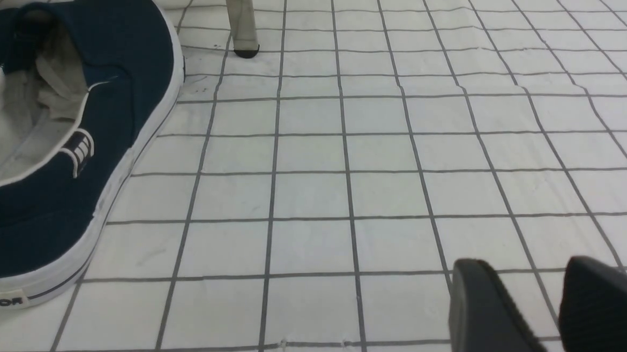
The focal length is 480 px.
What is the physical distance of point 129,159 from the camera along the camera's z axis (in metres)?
0.344

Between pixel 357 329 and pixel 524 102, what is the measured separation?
26.4 cm

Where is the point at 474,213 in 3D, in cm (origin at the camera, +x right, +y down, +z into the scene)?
(10.7, 2.5, 31.9)

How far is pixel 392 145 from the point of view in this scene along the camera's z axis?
0.373 meters

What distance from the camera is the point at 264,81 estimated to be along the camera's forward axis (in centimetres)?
44.8

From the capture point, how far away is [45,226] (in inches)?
10.86

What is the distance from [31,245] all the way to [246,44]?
0.274 meters

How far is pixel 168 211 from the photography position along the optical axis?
0.330 metres

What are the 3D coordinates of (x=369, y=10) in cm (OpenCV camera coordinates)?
(6.3, -18.8, 55.2)

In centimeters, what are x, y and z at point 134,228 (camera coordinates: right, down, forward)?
(-11.6, 3.4, 32.0)

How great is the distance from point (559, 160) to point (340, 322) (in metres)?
0.213

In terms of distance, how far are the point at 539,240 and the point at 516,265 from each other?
0.092 ft

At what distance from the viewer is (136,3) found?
1.277 feet

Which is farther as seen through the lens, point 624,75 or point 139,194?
point 624,75

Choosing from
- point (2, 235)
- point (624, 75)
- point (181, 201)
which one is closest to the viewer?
point (2, 235)

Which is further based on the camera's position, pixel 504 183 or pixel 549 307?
pixel 504 183

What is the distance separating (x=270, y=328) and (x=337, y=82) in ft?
0.823

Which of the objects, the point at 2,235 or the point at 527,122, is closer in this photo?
the point at 2,235

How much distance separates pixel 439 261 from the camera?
291 millimetres

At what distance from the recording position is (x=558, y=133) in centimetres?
38.0

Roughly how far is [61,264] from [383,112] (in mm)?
258

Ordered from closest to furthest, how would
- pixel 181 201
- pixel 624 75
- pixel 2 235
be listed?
1. pixel 2 235
2. pixel 181 201
3. pixel 624 75

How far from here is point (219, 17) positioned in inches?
21.62
